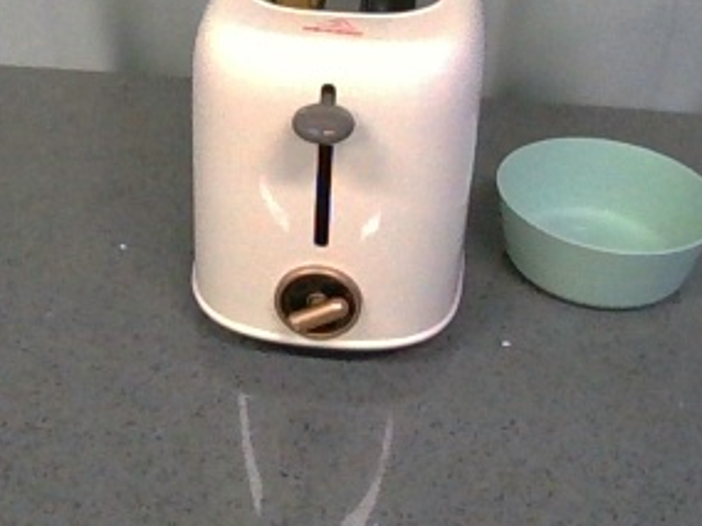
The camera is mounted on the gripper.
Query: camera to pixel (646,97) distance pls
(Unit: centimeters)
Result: 74.3
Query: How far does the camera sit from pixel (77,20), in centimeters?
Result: 73.1
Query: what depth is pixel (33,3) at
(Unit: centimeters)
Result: 72.6
